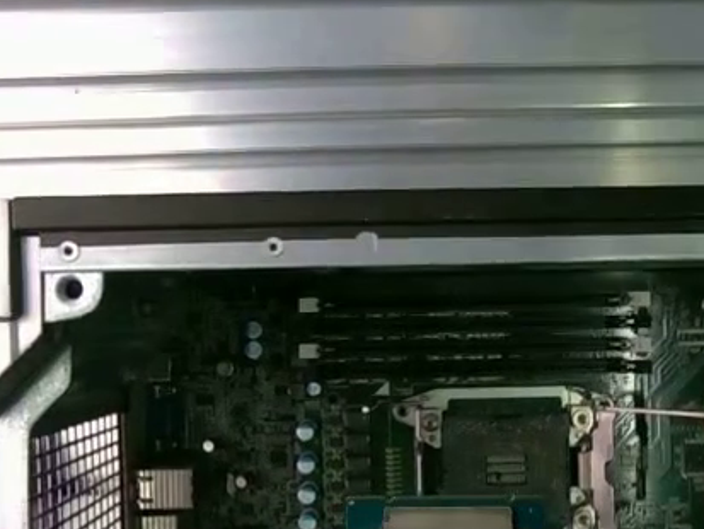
- I need the actual distance from the surface at (479,5) to the surface at (479,434), not the on-screen one.
- 212 mm.
- Estimate the true distance between the surface at (43,449) and the socket near (500,459).
- 193 mm.
